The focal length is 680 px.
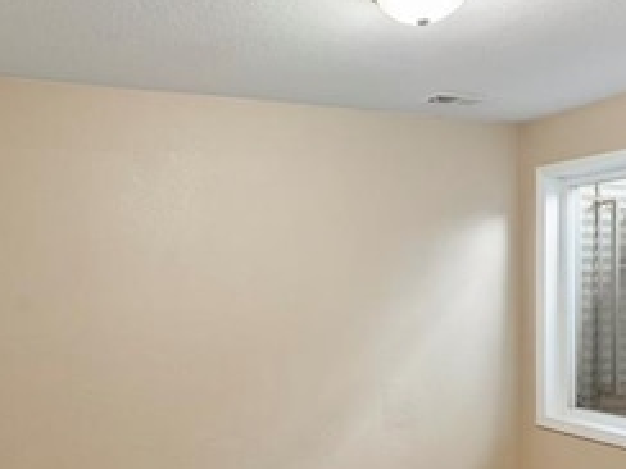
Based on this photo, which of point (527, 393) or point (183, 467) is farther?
point (527, 393)

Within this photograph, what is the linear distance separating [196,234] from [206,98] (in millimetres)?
619

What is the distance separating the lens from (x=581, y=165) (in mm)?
3583

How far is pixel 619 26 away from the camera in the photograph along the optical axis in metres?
2.52

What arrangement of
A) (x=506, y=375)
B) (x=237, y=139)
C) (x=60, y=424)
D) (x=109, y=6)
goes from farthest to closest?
(x=506, y=375) > (x=237, y=139) > (x=60, y=424) > (x=109, y=6)

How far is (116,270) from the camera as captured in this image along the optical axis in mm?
2816

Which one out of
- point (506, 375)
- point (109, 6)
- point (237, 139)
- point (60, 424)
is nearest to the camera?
point (109, 6)

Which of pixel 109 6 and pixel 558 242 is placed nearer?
pixel 109 6

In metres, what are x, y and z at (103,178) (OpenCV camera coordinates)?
(-0.91, -0.24, 2.81)

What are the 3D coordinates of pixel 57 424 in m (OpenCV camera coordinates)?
(-1.08, 0.80, 2.64)

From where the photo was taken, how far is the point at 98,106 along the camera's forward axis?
9.24 feet

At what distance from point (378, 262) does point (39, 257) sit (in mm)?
1656

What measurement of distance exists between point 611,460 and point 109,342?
7.80ft

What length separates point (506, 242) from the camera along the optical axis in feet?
12.7

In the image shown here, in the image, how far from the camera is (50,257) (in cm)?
268

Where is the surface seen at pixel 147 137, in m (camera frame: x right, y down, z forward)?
(-0.75, -0.42, 2.92)

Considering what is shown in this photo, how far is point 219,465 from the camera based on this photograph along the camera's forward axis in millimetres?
2982

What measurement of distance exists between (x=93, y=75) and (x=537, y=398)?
9.05ft

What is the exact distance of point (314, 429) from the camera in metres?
3.23

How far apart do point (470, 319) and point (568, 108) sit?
1.13 metres

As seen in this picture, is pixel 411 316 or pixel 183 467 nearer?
pixel 183 467

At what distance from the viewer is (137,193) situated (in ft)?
9.46

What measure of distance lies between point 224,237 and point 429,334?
1.22 metres
